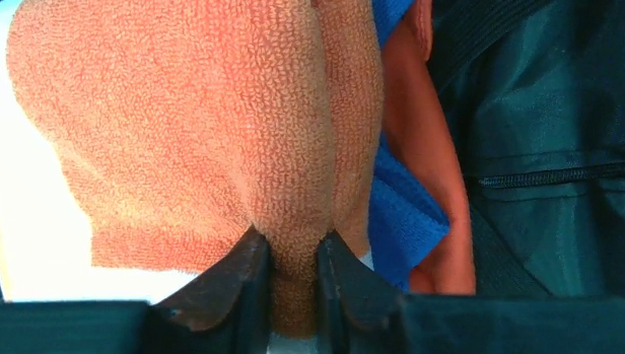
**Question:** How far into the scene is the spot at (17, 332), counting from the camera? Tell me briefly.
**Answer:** Depth: 3.2 cm.

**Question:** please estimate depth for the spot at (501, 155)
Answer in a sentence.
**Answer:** The depth is 16.2 cm.

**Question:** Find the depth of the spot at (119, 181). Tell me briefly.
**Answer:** Somewhere near 14.2 cm.

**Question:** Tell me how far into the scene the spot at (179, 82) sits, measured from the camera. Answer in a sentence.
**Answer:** The depth is 12.3 cm.

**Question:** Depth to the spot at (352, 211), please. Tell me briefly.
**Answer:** 13.1 cm, roughly.

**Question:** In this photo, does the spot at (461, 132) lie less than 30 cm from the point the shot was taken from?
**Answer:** yes

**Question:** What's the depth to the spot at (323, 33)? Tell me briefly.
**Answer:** Close to 12.1 cm.

